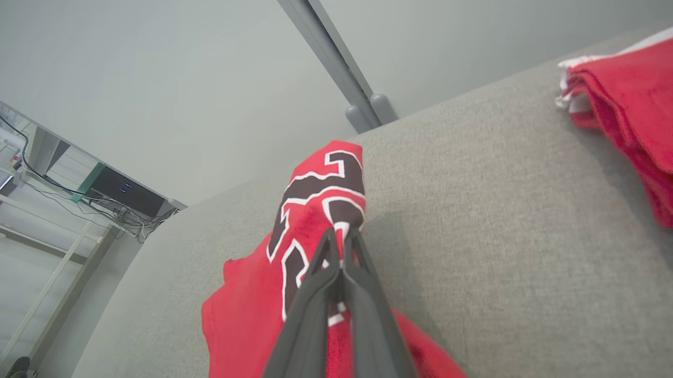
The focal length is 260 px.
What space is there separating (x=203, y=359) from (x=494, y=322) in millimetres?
250

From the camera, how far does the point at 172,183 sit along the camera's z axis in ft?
3.512

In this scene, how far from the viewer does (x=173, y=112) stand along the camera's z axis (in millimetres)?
758

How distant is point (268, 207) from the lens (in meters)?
0.343

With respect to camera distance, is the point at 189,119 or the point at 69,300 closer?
the point at 189,119

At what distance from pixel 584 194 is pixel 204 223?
0.474 m

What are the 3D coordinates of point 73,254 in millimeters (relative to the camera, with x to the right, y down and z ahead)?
(-2099, 370, 2004)

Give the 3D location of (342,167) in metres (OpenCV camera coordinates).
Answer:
(0.003, -0.021, 0.133)

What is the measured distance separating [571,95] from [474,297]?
0.145 m

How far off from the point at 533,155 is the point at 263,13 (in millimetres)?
558

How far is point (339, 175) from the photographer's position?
0.129 metres

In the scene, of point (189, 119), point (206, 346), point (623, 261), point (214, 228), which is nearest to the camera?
point (623, 261)

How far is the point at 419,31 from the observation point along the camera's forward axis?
1.586ft

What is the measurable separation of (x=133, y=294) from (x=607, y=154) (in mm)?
628

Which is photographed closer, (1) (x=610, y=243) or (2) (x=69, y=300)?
(1) (x=610, y=243)

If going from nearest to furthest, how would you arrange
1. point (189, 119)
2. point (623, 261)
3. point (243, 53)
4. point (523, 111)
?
point (623, 261) < point (523, 111) < point (243, 53) < point (189, 119)

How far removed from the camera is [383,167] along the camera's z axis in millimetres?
260

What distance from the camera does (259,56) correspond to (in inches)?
23.04

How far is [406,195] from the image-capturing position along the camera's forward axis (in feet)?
0.722

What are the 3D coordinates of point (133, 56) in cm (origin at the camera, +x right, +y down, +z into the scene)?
(-50.4, -37.9, 63.0)

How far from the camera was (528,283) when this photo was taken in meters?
0.136

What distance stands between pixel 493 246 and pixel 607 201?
6.2 cm

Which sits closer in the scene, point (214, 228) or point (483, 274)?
point (483, 274)
